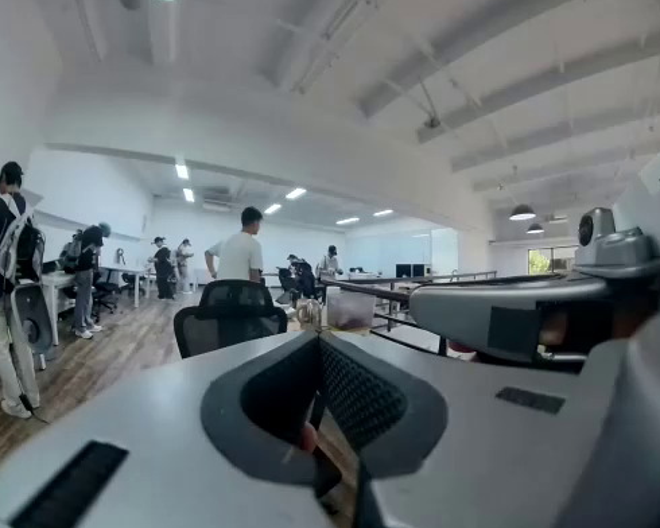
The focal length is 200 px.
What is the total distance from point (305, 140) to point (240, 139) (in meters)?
0.82

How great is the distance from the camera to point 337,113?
2476mm

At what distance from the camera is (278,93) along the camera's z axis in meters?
1.98

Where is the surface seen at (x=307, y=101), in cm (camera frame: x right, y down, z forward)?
(-27.0, -215.6, 220.2)

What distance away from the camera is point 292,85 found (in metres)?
1.92

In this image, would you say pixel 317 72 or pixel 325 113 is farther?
pixel 325 113

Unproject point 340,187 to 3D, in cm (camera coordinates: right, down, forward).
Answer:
(14.4, -101.2, 260.4)

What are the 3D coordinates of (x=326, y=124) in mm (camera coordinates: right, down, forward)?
(-22, -1909, 2416)

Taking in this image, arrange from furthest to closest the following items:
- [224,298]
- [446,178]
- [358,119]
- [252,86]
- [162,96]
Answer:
[446,178]
[358,119]
[252,86]
[162,96]
[224,298]

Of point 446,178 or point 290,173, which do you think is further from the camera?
point 446,178

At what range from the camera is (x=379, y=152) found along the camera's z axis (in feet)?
9.93

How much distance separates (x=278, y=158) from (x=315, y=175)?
1.717ft

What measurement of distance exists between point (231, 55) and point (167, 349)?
11.918ft

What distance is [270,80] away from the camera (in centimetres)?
187.5

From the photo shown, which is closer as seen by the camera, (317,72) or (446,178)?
(317,72)

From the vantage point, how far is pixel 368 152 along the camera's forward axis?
2.89 meters

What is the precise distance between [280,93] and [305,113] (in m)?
0.41

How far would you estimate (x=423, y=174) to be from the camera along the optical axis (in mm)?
3783

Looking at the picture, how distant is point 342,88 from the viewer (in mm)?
2200

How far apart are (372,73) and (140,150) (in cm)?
286.0

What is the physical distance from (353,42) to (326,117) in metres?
1.06

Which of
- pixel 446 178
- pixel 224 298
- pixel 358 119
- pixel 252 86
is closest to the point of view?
pixel 224 298

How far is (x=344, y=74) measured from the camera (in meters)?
1.96
